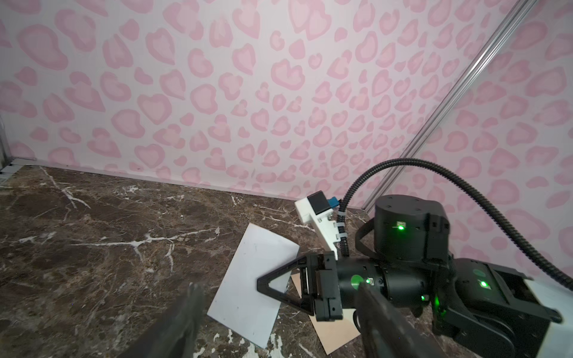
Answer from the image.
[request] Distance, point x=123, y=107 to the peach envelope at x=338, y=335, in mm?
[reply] 699 mm
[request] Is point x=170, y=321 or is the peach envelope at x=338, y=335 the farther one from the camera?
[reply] The peach envelope at x=338, y=335
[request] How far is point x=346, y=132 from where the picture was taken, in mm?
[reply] 708 mm
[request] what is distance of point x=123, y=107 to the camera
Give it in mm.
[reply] 484 mm
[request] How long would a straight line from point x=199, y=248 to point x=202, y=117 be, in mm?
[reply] 320 mm
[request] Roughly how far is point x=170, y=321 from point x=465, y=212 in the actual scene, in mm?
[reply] 886 mm
